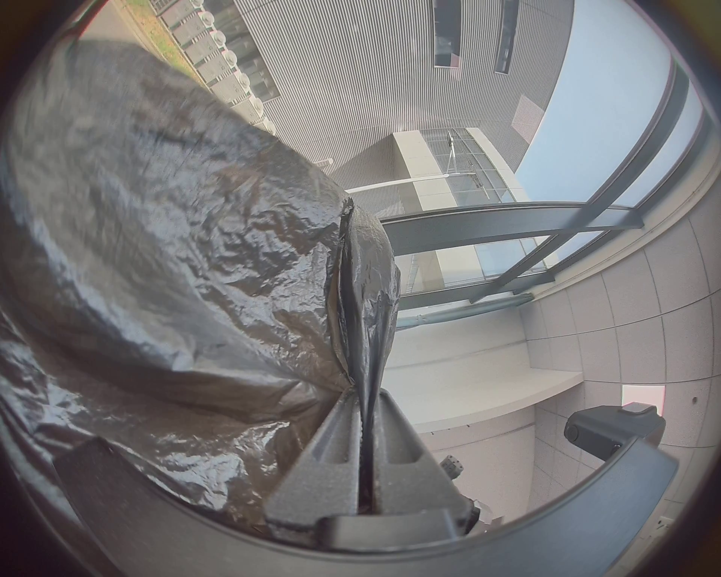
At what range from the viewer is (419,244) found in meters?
0.839

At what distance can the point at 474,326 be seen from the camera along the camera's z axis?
2.852 meters

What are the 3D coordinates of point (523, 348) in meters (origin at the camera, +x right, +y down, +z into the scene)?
(2.693, 0.997, 2.571)

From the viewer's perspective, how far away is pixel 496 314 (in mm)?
2848

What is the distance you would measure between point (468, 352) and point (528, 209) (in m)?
2.514

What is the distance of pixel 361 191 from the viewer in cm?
418.1

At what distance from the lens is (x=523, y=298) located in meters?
2.541

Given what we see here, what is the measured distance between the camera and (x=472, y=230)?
0.811 m

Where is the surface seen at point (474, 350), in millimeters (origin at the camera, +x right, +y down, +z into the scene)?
(1776, 967, 2718)

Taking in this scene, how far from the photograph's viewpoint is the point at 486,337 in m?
2.753

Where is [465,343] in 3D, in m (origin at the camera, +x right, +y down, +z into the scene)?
(1.638, 0.869, 2.780)

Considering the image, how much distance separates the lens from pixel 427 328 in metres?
2.973

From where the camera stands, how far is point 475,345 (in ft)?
9.001
